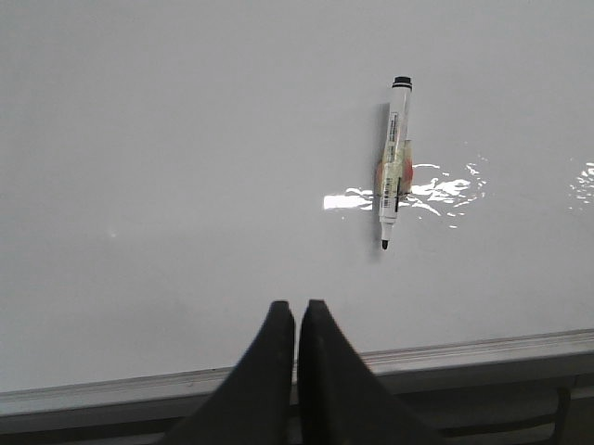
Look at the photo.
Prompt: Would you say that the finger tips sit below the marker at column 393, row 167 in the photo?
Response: Yes.

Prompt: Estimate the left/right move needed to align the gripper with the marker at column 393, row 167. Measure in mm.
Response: The lateral shift required before the jaws line up with the marker at column 393, row 167 is 79 millimetres to the right.

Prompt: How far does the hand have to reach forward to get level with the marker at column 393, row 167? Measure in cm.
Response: Looking down the gripper's axis, the fingertips are behind the marker at column 393, row 167 by 24.7 centimetres.

